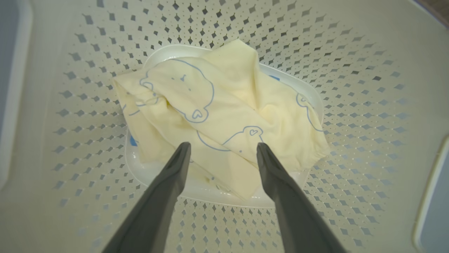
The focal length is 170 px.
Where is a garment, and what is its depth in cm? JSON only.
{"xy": [205, 101], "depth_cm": 17.6}
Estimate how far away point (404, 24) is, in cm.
10.8
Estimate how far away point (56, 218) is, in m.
0.112
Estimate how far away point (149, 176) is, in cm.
21.5
